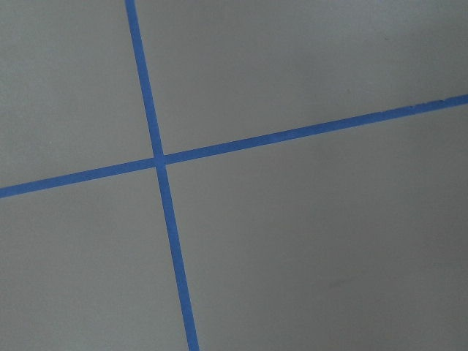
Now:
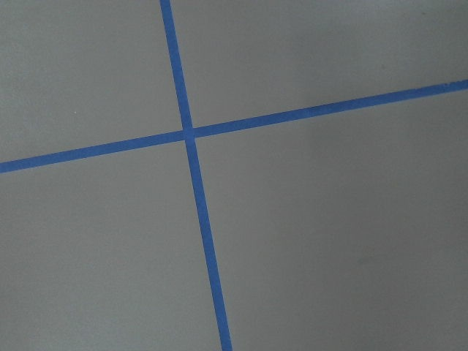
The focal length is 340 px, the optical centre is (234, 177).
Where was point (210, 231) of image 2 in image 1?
[181, 256]
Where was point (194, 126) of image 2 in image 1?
[164, 153]
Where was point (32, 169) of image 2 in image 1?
[8, 198]
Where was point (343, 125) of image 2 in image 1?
[310, 149]
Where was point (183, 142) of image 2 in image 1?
[154, 169]
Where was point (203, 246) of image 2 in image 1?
[174, 271]
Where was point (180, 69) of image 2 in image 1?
[151, 98]
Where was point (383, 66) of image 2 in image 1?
[348, 91]
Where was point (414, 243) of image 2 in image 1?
[386, 265]
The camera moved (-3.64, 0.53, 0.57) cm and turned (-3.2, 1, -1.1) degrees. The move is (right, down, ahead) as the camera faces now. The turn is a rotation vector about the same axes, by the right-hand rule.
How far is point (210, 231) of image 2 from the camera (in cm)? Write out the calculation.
Same point in image 1: (181, 256)
Lens distortion: small
Without the rotation = (181, 256) rotated by (3.2, -1, 1.1) degrees = (174, 235)
Shift in x = 174 - 210 = -36 px
Pixels from centre = 174 - 234 = -60 px
Depth = (focal length * move right - pixels from centre * move ahead) / shift = (340 * (-3.64) - (-60) * 0.57) / (-36) = (-1237.6 - (-34.2)) / (-36) = -1203.4 / (-36) = 33.4 cm
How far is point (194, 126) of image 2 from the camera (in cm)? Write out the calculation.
Same point in image 1: (164, 153)
Lens distortion: small
Without the rotation = (164, 153) rotated by (3.2, -1, 1.1) degrees = (158, 132)
Shift in x = 158 - 194 = -36 px
Pixels from centre = 158 - 234 = -76 px
Depth = (focal length * move right - pixels from centre * move ahead) / shift = (340 * (-3.64) - (-76) * 0.57) / (-36) = (-1237.6 - (-43.32)) / (-36) = -1194.28 / (-36) = 33.2 cm
